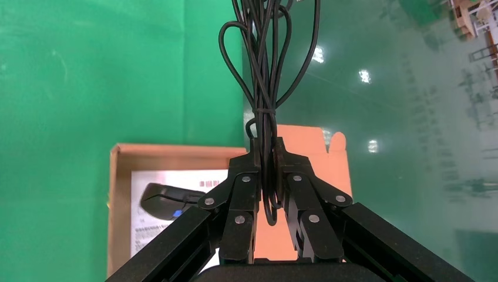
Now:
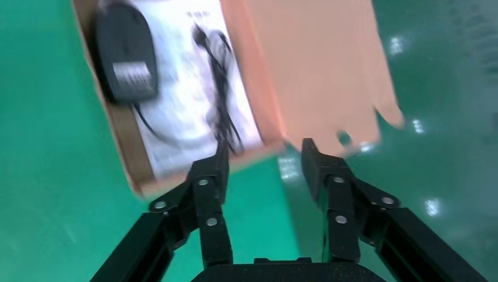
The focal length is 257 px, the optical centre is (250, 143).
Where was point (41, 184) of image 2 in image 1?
out of view
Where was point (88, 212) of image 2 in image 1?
out of view
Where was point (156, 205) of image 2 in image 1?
on the gripper
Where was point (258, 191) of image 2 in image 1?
out of view
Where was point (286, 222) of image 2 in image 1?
out of view
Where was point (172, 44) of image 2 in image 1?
hidden
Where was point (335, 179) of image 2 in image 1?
on the gripper
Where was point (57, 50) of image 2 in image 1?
[71, 246]
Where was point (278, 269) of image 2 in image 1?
on the gripper
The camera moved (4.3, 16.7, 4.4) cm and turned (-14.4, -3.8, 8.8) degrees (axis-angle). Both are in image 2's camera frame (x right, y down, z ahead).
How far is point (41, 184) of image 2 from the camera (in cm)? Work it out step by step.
In image 1: out of view, so can't triangulate
Depth by eye ≈ 25.2 cm
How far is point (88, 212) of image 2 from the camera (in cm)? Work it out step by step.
In image 1: out of view, so can't triangulate
Depth by eye ≈ 27.0 cm
